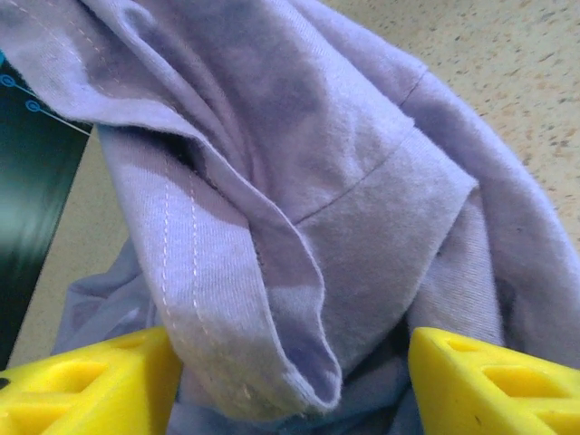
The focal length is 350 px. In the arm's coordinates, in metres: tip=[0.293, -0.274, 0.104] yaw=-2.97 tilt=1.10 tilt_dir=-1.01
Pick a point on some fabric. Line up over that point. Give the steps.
Fabric: pixel (321, 204)
Where the gripper would land: (294, 346)
Offset right in the image ≈ 0.019 m
Offset up in the image ≈ 0.029 m
Image right, in the arm's axes = (cos(yaw), sin(yaw)) = (cos(-2.97), sin(-2.97)) = (-0.985, -0.171)
Image up, in the arm's axes = (-sin(yaw), cos(yaw)) = (0.171, -0.985)
Move = offset right × image right + offset up × image up = 0.019 × (-0.985, -0.171) + 0.029 × (0.171, -0.985) = (-0.014, -0.032) m
Target = tip + move = (0.293, -0.274) + (-0.014, -0.032) = (0.279, -0.306) m
Length of the move = √((-0.014)² + (-0.032)²) = 0.035 m
Lined up before the move (within 0.02 m)? 0.035 ≥ 0.02, so no
